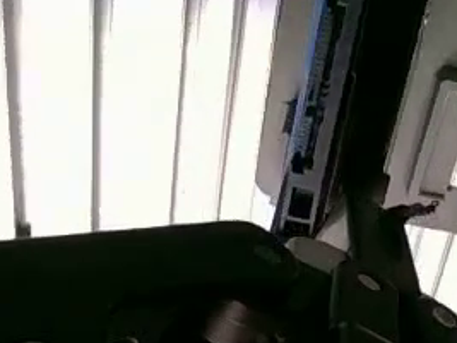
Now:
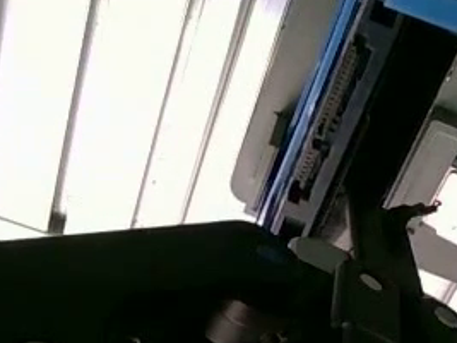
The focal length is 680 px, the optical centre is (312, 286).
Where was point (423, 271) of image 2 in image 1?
out of view
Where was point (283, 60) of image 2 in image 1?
[285, 50]
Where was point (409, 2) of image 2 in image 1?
out of view
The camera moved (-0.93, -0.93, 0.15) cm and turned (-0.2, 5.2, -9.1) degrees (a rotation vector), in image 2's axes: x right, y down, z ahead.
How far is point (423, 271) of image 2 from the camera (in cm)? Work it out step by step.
Match in image 1: out of view, so can't triangulate
Depth by eye ≈ 34.4 cm
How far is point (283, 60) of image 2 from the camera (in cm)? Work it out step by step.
Match in image 1: (285, 50)
Lens distortion: small
With the camera's turn undone = (285, 50) rotated by (0.2, -5.2, 9.1) degrees = (261, 40)
Parallax in x = 261 - 283 = -22 px
Pixels from centre = 261 - 312 = -51 px
Depth = (focal length · move right - pixels from centre · move ahead) / parallax = (680 · (-0.93) - (-51) · 0.15) / (-22) = (-632.4 - (-7.65)) / (-22) = -624.75 / (-22) = 28.4 cm
